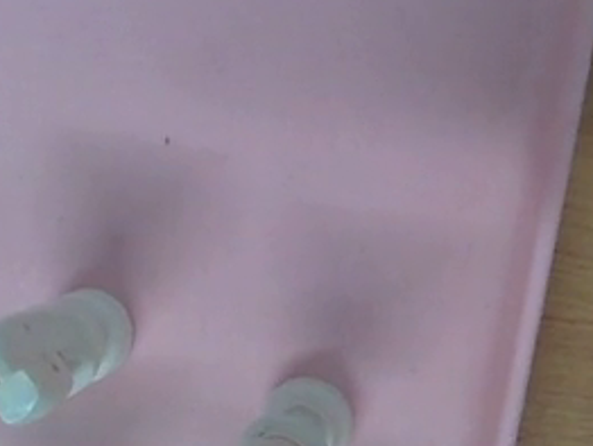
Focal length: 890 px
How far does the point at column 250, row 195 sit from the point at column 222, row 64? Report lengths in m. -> 0.023 metres.
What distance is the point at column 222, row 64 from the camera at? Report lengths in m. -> 0.158 metres.
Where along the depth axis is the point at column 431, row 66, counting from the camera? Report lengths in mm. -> 151 millimetres.
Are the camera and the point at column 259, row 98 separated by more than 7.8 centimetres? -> Yes.
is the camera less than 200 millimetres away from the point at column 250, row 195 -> Yes.
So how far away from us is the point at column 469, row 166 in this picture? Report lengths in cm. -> 15.1 centimetres.
